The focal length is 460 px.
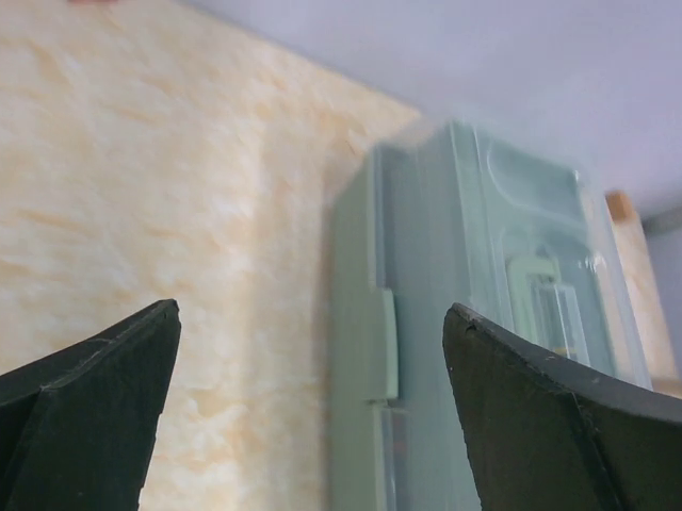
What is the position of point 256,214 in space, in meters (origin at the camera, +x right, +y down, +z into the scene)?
(-0.094, -0.045, 0.503)

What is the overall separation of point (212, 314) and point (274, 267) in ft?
0.28

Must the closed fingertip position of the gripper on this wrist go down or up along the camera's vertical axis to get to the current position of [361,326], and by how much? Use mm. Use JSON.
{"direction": "down", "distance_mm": 43}

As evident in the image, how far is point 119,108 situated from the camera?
18.25 inches

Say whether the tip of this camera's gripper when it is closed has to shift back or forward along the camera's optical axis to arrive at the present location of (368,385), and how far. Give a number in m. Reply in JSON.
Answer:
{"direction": "forward", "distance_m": 0.234}

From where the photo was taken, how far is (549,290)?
1.233 feet

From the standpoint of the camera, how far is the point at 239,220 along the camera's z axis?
1.607 feet

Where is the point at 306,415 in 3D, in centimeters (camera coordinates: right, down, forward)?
(-3.5, 15.9, 45.4)

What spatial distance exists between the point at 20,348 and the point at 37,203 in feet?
0.43

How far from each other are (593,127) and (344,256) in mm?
493

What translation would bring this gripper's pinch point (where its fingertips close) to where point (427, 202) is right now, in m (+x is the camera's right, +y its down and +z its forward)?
(0.083, -0.064, 0.245)

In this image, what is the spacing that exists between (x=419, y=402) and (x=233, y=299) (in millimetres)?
206

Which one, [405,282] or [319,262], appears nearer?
[405,282]

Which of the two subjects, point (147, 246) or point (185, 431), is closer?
point (185, 431)

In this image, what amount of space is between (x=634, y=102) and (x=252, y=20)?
0.55m

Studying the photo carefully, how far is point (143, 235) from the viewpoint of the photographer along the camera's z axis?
431mm

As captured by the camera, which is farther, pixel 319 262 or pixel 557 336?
pixel 319 262

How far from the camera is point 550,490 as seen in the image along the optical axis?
0.09 metres

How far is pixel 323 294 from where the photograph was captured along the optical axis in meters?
0.51

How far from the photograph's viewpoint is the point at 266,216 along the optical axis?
0.51 m

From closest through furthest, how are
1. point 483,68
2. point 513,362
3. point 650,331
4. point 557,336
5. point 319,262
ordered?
1. point 513,362
2. point 557,336
3. point 319,262
4. point 483,68
5. point 650,331

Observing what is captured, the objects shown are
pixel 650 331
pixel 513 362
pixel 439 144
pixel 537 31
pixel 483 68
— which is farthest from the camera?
pixel 650 331

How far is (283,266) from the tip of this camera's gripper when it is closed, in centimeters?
35.4

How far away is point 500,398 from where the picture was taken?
0.348ft

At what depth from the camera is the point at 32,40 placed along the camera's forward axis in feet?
1.44

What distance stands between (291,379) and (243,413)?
0.06 metres

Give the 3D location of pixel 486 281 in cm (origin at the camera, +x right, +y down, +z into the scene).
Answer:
(10.5, 1.9, 34.2)
